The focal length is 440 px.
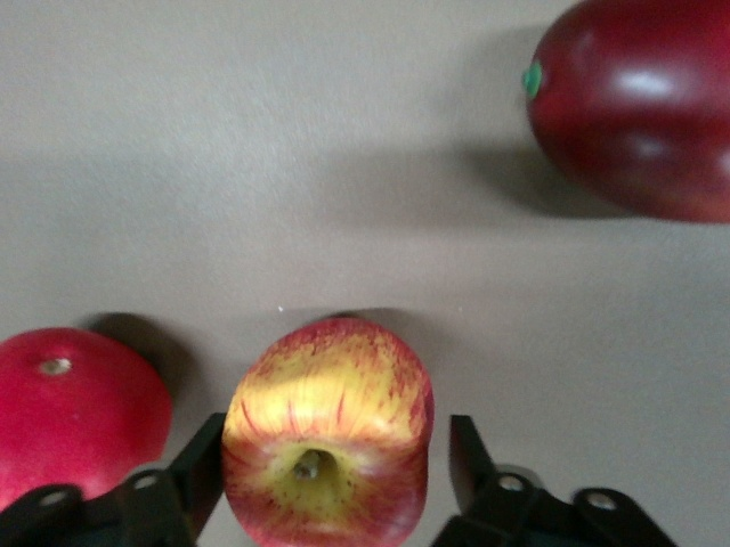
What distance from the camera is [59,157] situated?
0.17 m

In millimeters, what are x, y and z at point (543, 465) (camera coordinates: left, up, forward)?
(-73, -78, 184)

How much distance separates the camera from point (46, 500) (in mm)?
99

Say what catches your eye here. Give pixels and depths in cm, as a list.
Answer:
- red-and-yellow apple [329,448]: 12.5 cm

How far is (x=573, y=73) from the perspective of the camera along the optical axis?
11.2 centimetres

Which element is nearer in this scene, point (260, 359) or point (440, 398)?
point (260, 359)

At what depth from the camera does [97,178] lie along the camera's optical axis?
0.17 m

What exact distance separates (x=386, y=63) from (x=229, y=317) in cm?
11.4

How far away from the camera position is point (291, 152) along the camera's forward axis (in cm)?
16.3

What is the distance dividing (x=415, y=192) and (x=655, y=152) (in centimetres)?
7.6

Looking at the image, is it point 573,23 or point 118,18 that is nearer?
point 573,23

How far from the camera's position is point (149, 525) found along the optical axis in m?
0.09

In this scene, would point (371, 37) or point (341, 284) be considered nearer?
point (371, 37)

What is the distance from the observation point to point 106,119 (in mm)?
166

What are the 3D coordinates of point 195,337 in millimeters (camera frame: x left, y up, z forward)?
(72, -25, 184)

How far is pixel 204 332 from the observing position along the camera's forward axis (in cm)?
18.3

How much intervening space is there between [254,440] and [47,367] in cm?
7.5

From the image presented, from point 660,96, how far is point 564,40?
0.03 m
